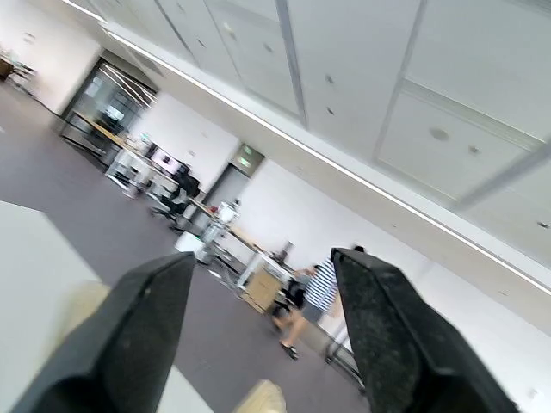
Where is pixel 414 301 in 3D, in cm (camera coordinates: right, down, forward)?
(3.6, 1.8, 6.6)

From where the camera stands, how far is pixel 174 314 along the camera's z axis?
87 millimetres

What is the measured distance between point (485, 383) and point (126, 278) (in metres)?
0.09

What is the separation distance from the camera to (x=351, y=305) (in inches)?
3.32

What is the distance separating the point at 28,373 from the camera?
34.1 cm

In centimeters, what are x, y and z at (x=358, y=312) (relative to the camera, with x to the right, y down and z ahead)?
(2.6, 2.5, 7.9)

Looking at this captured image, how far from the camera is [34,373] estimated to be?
13.64 inches

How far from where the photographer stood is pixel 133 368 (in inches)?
2.56

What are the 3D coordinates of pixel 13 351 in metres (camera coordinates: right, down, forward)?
(-0.359, 0.171, 0.354)

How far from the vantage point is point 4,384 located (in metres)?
0.31

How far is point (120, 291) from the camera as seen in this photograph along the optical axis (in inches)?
2.78

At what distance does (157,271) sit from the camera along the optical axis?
78mm

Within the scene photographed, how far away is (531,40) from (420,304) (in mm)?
1963

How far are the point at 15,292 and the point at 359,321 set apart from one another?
59.3cm

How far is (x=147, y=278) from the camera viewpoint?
0.07 m
